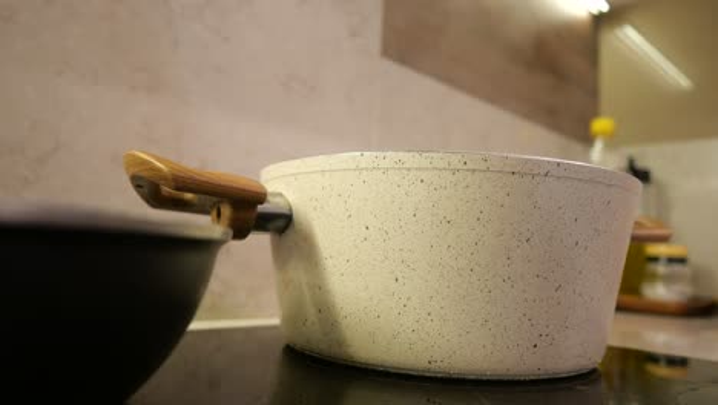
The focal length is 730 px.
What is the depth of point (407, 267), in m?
0.477
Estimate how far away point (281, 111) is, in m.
0.735
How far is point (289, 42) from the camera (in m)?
0.746
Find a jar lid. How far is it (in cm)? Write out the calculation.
Location: (666, 250)
Edge pixels: (646, 250), (686, 252)
Apparent size = √((686 - 646)² + (252 - 250)²) = 40 px
Actual size ≈ 5.9 cm
Distance = focal length · actual size / apparent size = 730 · 5.9 / 40 = 107.7 cm
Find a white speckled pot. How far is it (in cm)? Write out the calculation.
Location: (453, 260)
Edge pixels: (275, 253), (622, 266)
Apparent size = √((622 - 275)² + (266 - 253)²) = 347 px
Actual size ≈ 22.8 cm
Distance = focal length · actual size / apparent size = 730 · 22.8 / 347 = 48.0 cm
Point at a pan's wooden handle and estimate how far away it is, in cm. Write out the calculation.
Location: (195, 190)
Edge pixels: (125, 167), (255, 210)
Apparent size = √((255 - 125)² + (210 - 167)²) = 137 px
Actual size ≈ 8.9 cm
Distance = focal length · actual size / apparent size = 730 · 8.9 / 137 = 47.4 cm
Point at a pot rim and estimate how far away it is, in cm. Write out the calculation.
Location: (451, 163)
Edge pixels: (267, 166), (638, 181)
Apparent size = √((638 - 267)² + (181 - 166)²) = 371 px
Actual size ≈ 24.2 cm
Distance = focal length · actual size / apparent size = 730 · 24.2 / 371 = 47.6 cm
